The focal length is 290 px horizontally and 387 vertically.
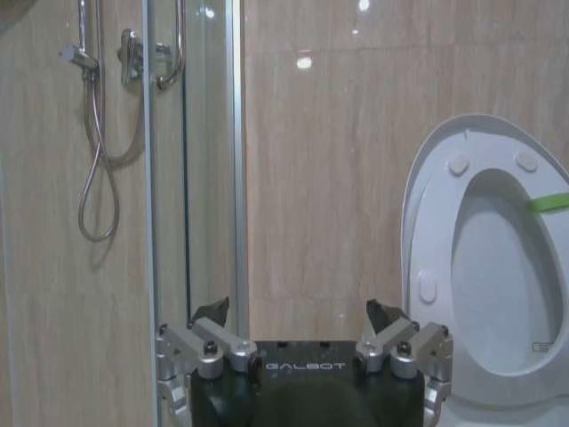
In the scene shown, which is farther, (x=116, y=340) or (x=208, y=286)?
(x=116, y=340)

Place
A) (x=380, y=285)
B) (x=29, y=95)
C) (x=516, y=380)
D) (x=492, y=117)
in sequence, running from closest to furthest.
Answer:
(x=516, y=380) → (x=492, y=117) → (x=380, y=285) → (x=29, y=95)

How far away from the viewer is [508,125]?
633 mm

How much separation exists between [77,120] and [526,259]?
1.291 m

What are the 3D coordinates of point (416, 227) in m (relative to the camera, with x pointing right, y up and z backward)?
(0.266, -0.018, -0.583)

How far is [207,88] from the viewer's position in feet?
2.286

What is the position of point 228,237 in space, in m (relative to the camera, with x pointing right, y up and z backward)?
(-0.162, -0.046, -0.825)

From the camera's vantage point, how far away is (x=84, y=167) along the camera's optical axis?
0.968 m

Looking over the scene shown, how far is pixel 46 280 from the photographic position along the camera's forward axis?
968 mm

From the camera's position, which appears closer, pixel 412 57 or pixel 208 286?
pixel 208 286

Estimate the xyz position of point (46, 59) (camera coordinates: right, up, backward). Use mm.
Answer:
(-805, 395, -985)

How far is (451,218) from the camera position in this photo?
586 millimetres

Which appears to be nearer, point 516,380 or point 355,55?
point 516,380

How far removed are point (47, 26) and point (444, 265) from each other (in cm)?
131.2

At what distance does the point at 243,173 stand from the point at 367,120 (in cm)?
40.1

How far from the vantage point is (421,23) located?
876 millimetres

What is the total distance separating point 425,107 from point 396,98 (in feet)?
0.283

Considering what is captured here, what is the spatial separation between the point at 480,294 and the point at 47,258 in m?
1.268

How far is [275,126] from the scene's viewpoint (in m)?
0.915

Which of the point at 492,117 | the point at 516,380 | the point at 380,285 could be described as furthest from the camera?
the point at 380,285

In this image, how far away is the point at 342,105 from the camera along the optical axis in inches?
35.28

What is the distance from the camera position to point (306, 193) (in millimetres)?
895

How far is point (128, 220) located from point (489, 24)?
1.207 metres
